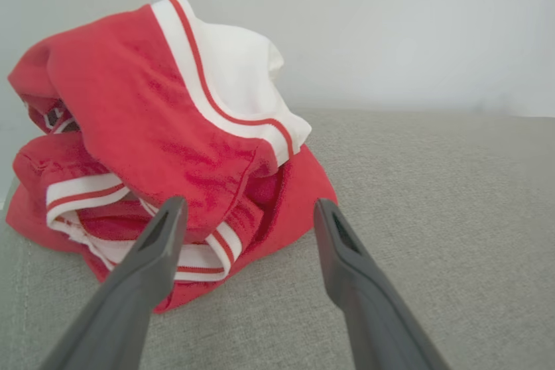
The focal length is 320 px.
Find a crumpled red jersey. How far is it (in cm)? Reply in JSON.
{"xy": [161, 140], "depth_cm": 12.9}
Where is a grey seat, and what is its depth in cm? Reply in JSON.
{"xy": [459, 240], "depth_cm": 23.0}
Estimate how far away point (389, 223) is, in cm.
22.8
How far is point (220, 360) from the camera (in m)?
0.154
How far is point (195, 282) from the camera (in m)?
0.170
